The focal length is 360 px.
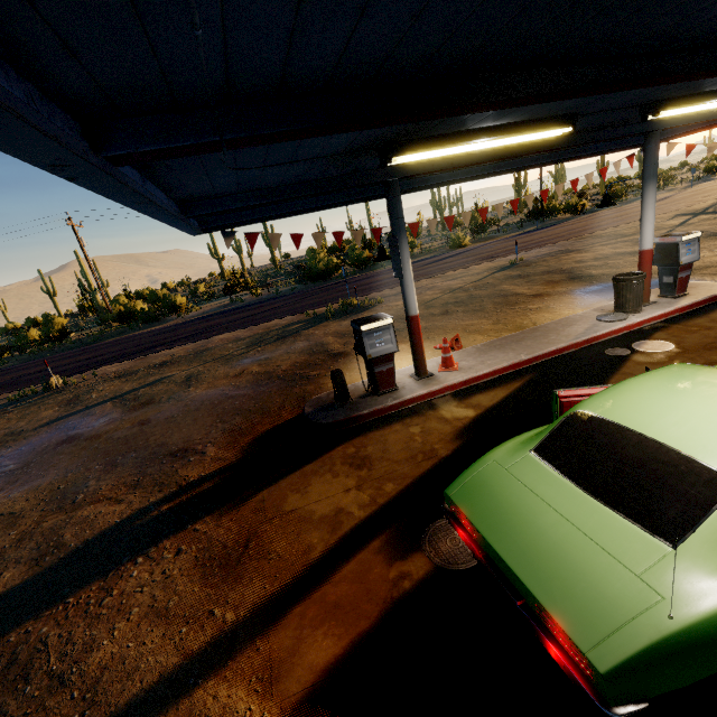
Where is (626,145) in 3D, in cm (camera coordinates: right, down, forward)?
(781, -621, 1044)

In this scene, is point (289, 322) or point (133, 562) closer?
point (133, 562)

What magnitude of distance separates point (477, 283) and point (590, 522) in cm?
1383

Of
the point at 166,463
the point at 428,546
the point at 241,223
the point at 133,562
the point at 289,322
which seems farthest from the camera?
the point at 289,322

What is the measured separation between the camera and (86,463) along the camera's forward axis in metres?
7.55

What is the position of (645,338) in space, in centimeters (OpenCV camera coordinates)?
(615, -42, 768)

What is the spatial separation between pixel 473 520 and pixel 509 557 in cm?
42

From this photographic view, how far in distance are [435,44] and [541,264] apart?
1614cm

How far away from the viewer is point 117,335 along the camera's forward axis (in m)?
24.8

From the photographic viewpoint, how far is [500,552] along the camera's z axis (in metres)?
2.71

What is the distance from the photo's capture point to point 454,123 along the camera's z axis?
429 centimetres

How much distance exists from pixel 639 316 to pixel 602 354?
2.06 m

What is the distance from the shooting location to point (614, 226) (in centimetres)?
2109

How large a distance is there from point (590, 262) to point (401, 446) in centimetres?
1355

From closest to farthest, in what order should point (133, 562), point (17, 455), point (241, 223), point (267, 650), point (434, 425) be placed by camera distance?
1. point (267, 650)
2. point (133, 562)
3. point (434, 425)
4. point (241, 223)
5. point (17, 455)

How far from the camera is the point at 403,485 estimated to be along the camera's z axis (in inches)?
193

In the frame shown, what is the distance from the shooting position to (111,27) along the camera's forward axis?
1.47 meters

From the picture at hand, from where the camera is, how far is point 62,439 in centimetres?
905

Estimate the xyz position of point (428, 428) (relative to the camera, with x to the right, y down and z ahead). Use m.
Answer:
(1.20, 1.20, 6.12)

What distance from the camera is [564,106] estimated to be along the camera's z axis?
15.3ft

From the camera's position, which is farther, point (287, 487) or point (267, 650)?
point (287, 487)

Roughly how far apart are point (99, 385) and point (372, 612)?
13.5m
